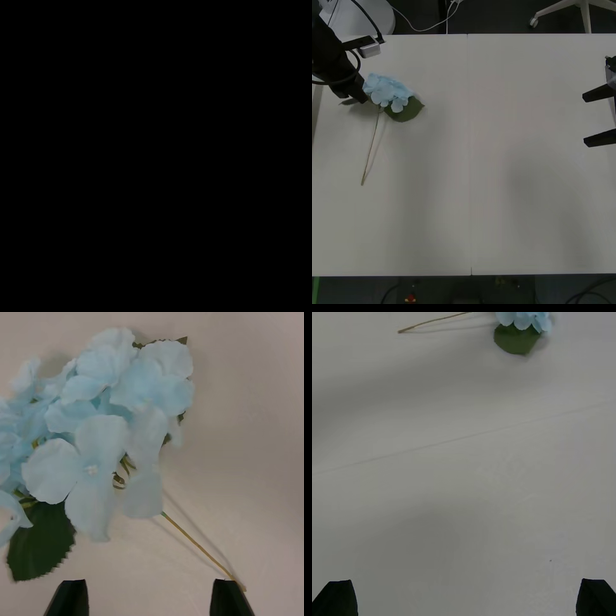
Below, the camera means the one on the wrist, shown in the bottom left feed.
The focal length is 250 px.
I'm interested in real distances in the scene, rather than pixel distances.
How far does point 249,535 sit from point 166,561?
0.099 m

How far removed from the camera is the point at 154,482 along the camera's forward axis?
0.147 m

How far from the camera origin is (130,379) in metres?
0.145

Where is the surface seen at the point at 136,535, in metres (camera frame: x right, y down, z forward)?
(-0.016, 0.073, 0.254)

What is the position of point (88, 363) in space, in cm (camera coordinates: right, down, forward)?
(-3.7, -5.9, 14.5)

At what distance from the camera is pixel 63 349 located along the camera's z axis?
0.666 ft

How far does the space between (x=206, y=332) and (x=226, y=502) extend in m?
0.167

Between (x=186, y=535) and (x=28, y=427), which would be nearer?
(x=28, y=427)

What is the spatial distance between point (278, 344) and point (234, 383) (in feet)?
0.182

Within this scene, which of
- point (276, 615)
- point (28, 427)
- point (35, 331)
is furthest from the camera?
point (276, 615)

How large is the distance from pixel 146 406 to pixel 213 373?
0.388ft

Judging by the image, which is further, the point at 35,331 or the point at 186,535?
the point at 186,535

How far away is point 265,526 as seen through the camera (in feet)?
0.920

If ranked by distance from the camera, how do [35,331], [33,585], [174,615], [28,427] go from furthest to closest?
1. [174,615]
2. [33,585]
3. [35,331]
4. [28,427]

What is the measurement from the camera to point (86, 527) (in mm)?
135

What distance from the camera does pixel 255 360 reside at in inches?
9.22

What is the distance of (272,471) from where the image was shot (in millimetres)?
265

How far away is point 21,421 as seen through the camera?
142mm

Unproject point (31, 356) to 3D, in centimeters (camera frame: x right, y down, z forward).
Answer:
(-9.8, -8.8, 20.0)

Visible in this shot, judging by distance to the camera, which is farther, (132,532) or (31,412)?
(132,532)

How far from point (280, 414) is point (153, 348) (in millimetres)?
164

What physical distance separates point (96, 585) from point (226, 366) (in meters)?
0.255

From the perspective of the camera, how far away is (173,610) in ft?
0.933
